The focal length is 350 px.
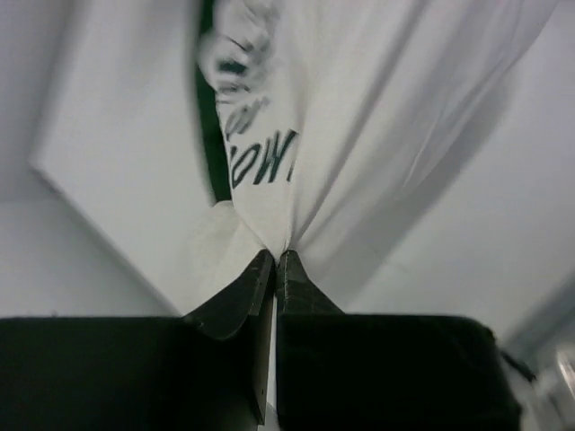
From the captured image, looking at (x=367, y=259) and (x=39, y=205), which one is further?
(x=39, y=205)

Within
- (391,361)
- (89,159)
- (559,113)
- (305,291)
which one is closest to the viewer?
(391,361)

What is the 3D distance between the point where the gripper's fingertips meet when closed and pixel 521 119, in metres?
0.262

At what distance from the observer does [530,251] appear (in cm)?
30.2

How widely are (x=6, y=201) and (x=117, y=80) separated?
15.42 inches

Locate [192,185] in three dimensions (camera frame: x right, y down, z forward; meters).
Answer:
(-0.125, -0.045, 0.450)

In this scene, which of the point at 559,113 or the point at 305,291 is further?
the point at 559,113

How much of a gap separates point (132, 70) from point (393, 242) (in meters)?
0.398

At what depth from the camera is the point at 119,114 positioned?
48.2 cm

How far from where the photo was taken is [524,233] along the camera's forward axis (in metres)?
0.300

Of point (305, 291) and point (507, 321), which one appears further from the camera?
point (507, 321)

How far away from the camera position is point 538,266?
30.3 centimetres

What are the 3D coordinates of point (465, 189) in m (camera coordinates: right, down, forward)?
(0.157, -0.027, 0.311)

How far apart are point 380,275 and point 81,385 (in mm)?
351

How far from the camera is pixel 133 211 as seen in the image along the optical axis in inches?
19.69

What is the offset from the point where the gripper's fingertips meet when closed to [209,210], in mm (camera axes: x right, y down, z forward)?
(-96, -29, 295)

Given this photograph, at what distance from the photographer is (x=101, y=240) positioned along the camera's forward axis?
541 millimetres

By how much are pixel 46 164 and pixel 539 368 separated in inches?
27.74

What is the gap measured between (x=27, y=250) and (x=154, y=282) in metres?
0.272

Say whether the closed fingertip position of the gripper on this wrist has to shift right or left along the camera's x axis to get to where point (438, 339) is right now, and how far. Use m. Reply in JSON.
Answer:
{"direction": "right", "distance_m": 0.020}

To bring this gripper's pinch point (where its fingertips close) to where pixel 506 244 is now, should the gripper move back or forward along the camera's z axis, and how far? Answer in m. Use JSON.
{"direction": "forward", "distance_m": 0.157}

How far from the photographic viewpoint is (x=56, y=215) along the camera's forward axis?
69.6cm

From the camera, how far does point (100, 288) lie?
60.6 centimetres

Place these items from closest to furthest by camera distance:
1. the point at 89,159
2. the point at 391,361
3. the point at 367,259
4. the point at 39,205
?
the point at 391,361 → the point at 367,259 → the point at 89,159 → the point at 39,205

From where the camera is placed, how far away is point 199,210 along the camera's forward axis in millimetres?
452

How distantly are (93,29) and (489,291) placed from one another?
58.1 centimetres

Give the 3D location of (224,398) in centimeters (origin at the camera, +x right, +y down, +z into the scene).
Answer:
(-1.2, 3.2, 6.3)
